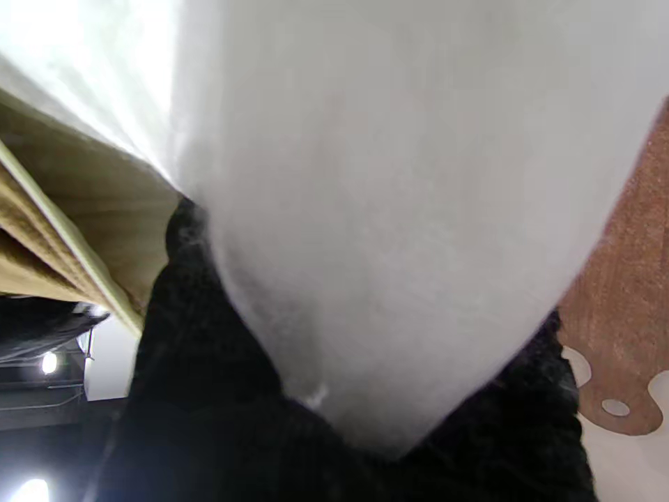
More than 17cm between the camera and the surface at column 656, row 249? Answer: yes
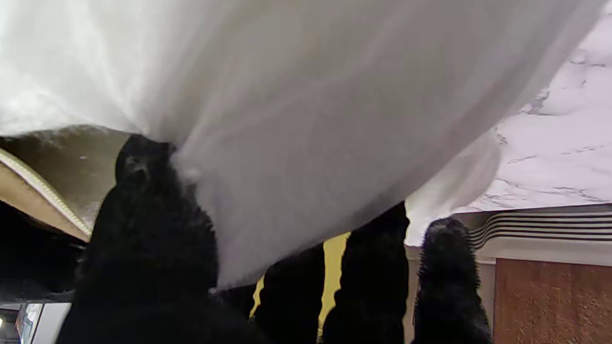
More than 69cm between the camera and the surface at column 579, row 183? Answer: no
